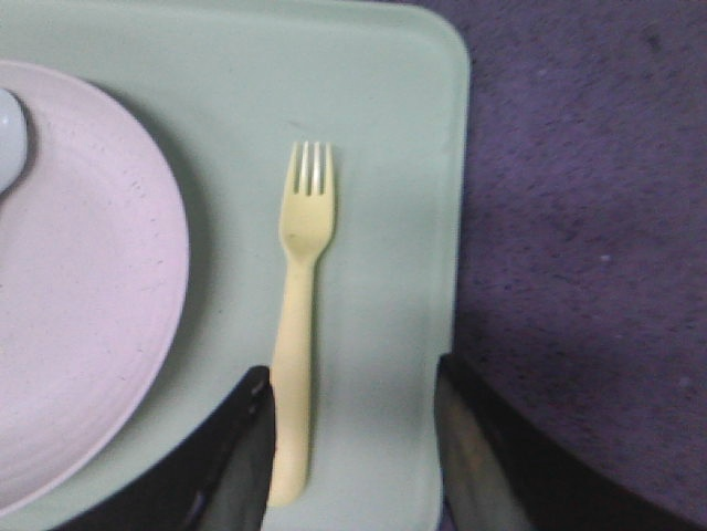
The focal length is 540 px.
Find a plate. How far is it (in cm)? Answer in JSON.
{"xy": [94, 243], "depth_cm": 25.4}
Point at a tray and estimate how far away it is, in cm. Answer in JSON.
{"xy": [229, 80], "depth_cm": 27.8}
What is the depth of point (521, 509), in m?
0.064
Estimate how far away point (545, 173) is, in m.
0.272
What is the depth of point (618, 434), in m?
0.241
